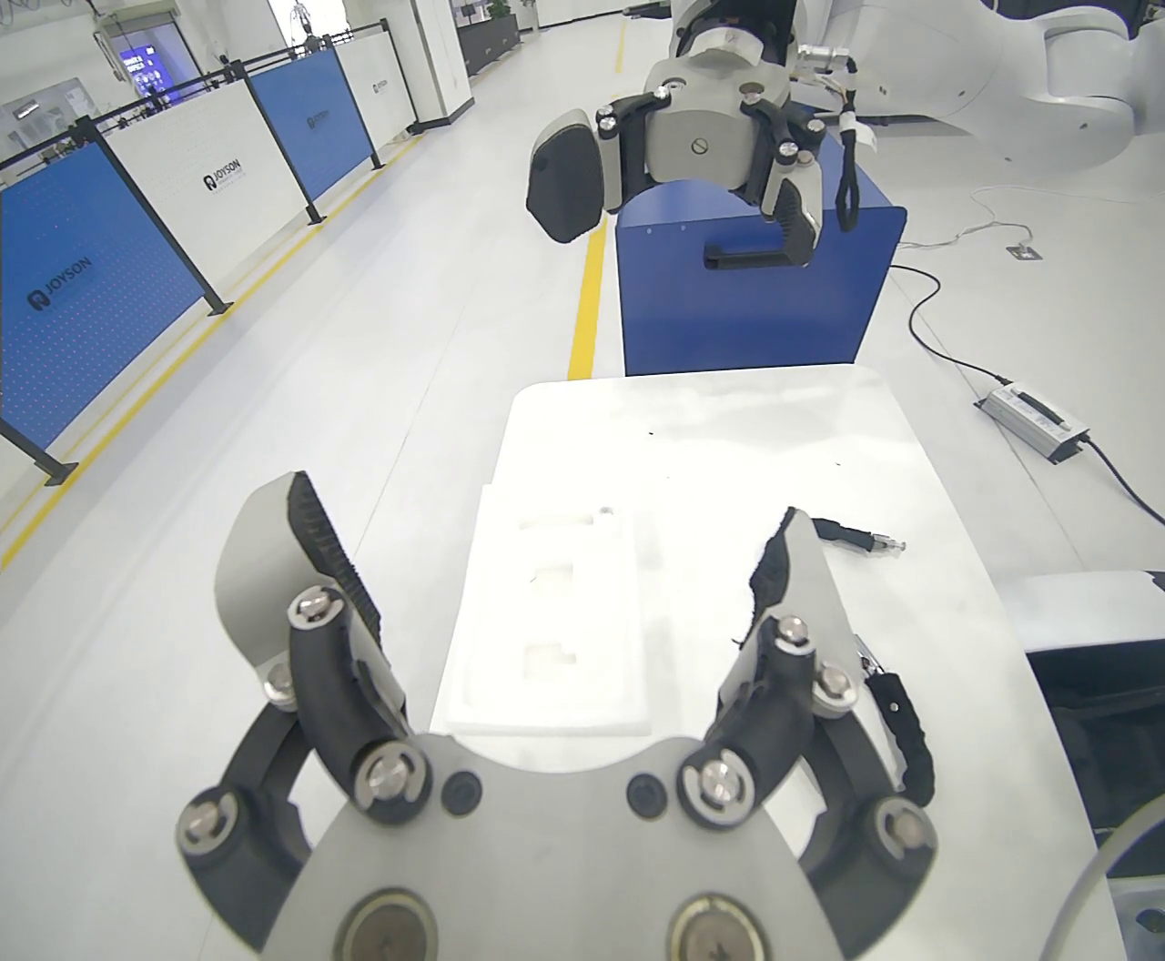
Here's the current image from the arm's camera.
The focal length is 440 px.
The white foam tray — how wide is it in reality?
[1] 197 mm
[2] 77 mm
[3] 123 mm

[1] 197 mm

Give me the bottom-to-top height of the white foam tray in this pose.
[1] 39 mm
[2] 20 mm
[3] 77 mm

[1] 39 mm

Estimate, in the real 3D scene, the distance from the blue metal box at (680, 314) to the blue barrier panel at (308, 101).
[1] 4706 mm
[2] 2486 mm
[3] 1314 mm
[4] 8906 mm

[1] 4706 mm

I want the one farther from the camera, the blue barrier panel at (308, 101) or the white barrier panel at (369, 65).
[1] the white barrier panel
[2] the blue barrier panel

[1] the white barrier panel

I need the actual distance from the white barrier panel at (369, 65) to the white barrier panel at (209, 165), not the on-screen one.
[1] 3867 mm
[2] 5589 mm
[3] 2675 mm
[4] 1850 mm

[3] 2675 mm

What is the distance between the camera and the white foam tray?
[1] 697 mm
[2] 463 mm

[2] 463 mm

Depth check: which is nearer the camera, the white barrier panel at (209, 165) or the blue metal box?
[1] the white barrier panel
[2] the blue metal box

[2] the blue metal box

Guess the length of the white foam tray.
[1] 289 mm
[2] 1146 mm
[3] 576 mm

[1] 289 mm

